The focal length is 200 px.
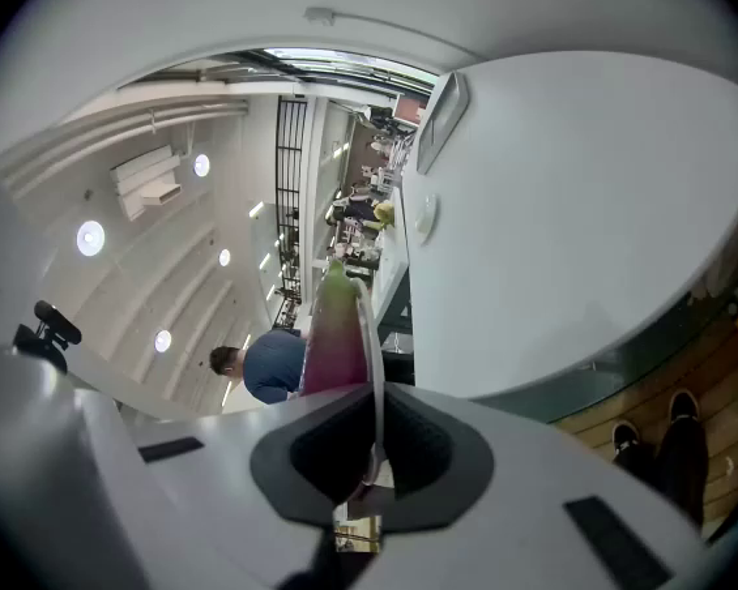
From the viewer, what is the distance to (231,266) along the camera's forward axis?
5910 mm

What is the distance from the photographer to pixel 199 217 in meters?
4.237

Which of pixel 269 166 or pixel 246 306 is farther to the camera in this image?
pixel 246 306

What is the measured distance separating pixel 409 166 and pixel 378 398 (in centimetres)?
113.3

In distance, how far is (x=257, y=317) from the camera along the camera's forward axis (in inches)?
284.72

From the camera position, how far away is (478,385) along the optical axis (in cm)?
23.9

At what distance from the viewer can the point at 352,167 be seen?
5912 millimetres

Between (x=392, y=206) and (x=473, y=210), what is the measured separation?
81.1cm

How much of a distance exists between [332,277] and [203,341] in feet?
23.424

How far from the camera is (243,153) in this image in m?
4.282

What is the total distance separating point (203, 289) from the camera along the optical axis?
16.201 feet

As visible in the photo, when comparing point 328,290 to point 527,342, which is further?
point 527,342

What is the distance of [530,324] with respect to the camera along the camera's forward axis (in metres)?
0.175

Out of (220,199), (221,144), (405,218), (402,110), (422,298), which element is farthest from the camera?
(220,199)

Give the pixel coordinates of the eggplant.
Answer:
(333,338)

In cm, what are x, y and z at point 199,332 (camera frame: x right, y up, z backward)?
(-492.0, -110.7, -470.1)

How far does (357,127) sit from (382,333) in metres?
6.608

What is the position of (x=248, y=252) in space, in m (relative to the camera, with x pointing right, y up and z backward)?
(-4.026, 1.391, -5.958)
